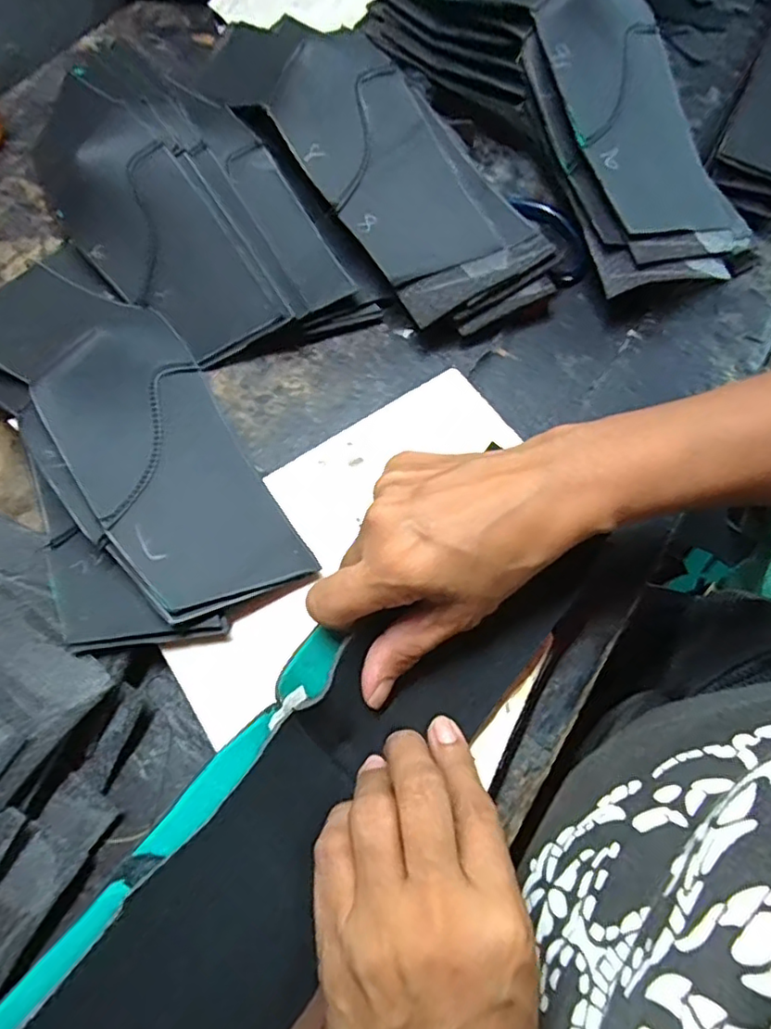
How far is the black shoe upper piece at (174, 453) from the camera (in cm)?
30.3
